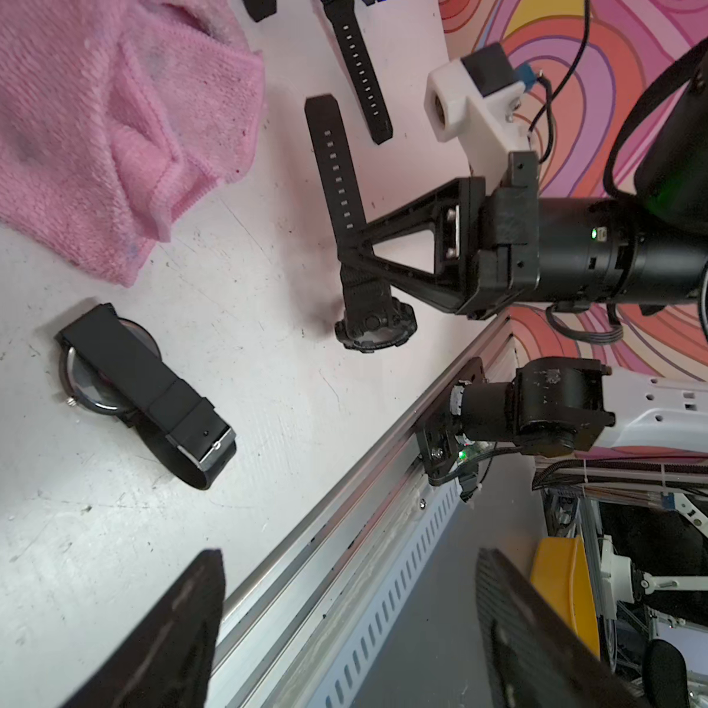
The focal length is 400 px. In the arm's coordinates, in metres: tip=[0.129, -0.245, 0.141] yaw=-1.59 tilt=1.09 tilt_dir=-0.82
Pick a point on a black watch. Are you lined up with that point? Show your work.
Black watch: pixel (339, 183)
Going straight down, the gripper lands at: (107, 512)
Error right in the image ≈ 0.098 m
Error up in the image ≈ 0.177 m
Image right, in the arm's axes = (cos(yaw), sin(yaw)) = (cos(-1.59), sin(-1.59)) = (-0.019, -1.000)
Image up, in the arm's axes = (-sin(yaw), cos(yaw)) = (1.000, -0.019)
Move = error right × image right + error up × image up = 0.098 × (-0.019, -1.000) + 0.177 × (1.000, -0.019) = (0.175, -0.101) m
Target = tip + move = (0.129, -0.245) + (0.175, -0.101) = (0.304, -0.346) m
Distance to move = √(0.175² + (-0.101)²) = 0.202 m
Lined up (within 0.02 m)? 0.202 ≥ 0.02, so no
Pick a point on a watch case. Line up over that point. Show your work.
Watch case: pixel (376, 328)
Going straight down, the gripper lands at: (107, 512)
Error right in the image ≈ 0.133 m
Error up in the image ≈ 0.095 m
Image right, in the arm's axes = (cos(yaw), sin(yaw)) = (cos(-1.59), sin(-1.59)) = (-0.019, -1.000)
Image up, in the arm's axes = (-sin(yaw), cos(yaw)) = (1.000, -0.019)
Move = error right × image right + error up × image up = 0.133 × (-0.019, -1.000) + 0.095 × (1.000, -0.019) = (0.092, -0.135) m
Target = tip + move = (0.129, -0.245) + (0.092, -0.135) = (0.221, -0.380) m
Distance to move = √(0.092² + (-0.135)²) = 0.163 m
Lined up before the move (within 0.02 m)? 0.163 ≥ 0.02, so no
